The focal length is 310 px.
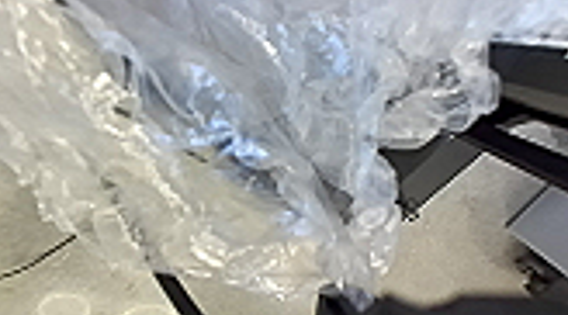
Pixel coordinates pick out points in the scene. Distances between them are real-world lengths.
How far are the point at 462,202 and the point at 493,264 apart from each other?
1.487ft

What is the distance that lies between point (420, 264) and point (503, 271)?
49.3cm

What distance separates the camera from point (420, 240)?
3.800ft

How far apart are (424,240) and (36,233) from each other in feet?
3.914

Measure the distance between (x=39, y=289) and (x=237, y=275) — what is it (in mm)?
936

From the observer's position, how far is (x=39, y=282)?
0.803 m

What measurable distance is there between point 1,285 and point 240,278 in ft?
3.144

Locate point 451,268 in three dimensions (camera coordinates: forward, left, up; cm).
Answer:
(127.8, -68.2, -45.1)

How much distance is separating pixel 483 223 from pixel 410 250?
31.6 centimetres

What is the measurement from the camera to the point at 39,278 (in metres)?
0.800

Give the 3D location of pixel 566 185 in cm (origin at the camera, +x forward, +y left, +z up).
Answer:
(23.9, -21.5, -2.1)

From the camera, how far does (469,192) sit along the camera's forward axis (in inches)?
43.99

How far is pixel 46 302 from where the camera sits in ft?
2.714

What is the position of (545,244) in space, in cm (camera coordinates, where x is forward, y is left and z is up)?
(115.5, -96.1, -31.9)

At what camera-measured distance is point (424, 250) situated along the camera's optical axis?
118.7cm

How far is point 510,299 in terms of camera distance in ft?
0.330

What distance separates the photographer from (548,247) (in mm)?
1145

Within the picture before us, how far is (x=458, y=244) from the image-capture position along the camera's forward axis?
1.226 meters

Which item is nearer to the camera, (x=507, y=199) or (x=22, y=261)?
(x=22, y=261)
